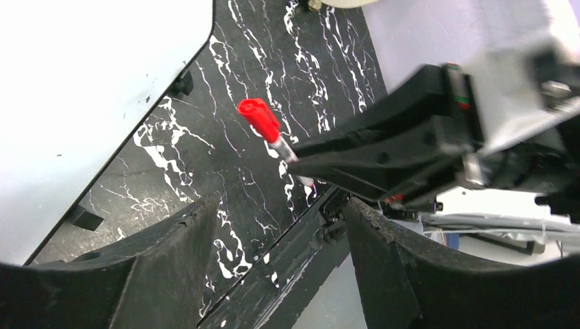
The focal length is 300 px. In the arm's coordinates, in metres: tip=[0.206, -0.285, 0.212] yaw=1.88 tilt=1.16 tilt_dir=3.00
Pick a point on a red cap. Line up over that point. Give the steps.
Red cap: pixel (254, 111)
Spot straight below the gripper: (137, 197)
Offset right in the image ~ 0.003 m
Offset up in the image ~ 0.053 m
Image right, in the arm's axes = (cos(yaw), sin(yaw)) = (cos(1.88), sin(1.88)) = (-0.304, 0.953)
Image up, in the arm's axes = (-sin(yaw), cos(yaw)) = (-0.953, -0.304)
Move = offset right * image right + offset up * image up = 0.003 * (-0.304, 0.953) + 0.053 * (-0.953, -0.304) = (-0.051, -0.013) m
New position = tip + move = (0.206, -0.285) + (-0.051, -0.013) = (0.155, -0.298) m
Distance to move = sqrt((-0.051)**2 + (-0.013)**2) = 0.053 m
Lined up already (within 0.02 m)? 0.053 >= 0.02, so no
